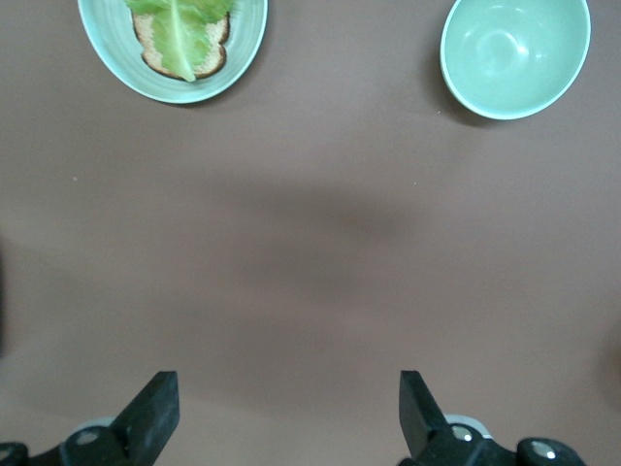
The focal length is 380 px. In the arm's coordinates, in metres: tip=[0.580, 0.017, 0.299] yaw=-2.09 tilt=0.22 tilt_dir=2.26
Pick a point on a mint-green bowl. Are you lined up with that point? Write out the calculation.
Mint-green bowl: at (511, 53)
Going straight down, the gripper lands at: (324, 215)
Error right in the picture ≈ 0.196 m
Error up in the picture ≈ 0.172 m
Picture right, in the arm's axes = (cos(yaw), sin(yaw)) = (cos(-2.09), sin(-2.09)) = (-0.496, -0.868)
Picture up, in the arm's axes = (-sin(yaw), cos(yaw)) = (0.868, -0.496)
Move = error right · picture right + error up · picture up = 0.196 · (-0.496, -0.868) + 0.172 · (0.868, -0.496) = (0.052, -0.255) m
Target = tip + move = (0.580, 0.017) + (0.052, -0.255) = (0.632, -0.238) m
Length of the move = √(0.052² + (-0.255)²) = 0.260 m
Lined up (within 0.02 m)? 0.260 ≥ 0.02, so no
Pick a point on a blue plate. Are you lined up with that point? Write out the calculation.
Blue plate: at (107, 18)
Going straight down, the gripper lands at: (324, 215)
Error right in the picture ≈ -0.232 m
Error up in the picture ≈ 0.220 m
Picture right, in the arm's axes = (cos(yaw), sin(yaw)) = (cos(-2.09), sin(-2.09)) = (-0.496, -0.868)
Picture up, in the arm's axes = (-sin(yaw), cos(yaw)) = (0.868, -0.496)
Move = error right · picture right + error up · picture up = -0.232 · (-0.496, -0.868) + 0.220 · (0.868, -0.496) = (0.306, 0.092) m
Target = tip + move = (0.580, 0.017) + (0.306, 0.092) = (0.886, 0.109) m
Length of the move = √(0.306² + 0.092²) = 0.320 m
Lined up (within 0.02 m)? 0.320 ≥ 0.02, so no
